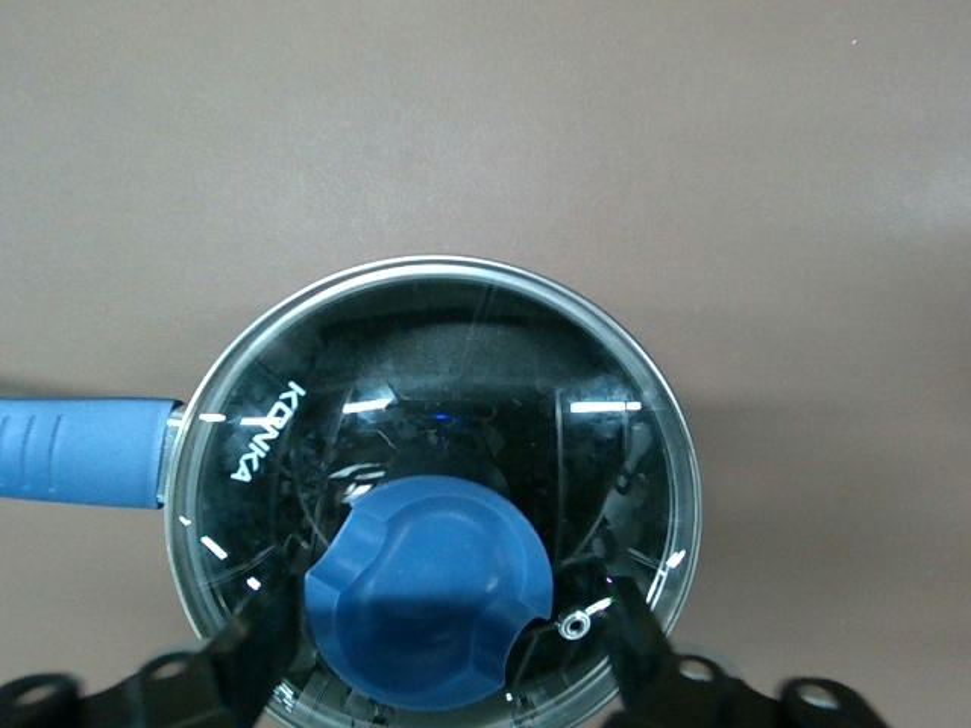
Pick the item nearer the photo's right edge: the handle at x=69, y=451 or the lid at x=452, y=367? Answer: The lid.
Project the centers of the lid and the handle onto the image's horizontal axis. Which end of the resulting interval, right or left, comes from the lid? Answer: Right.
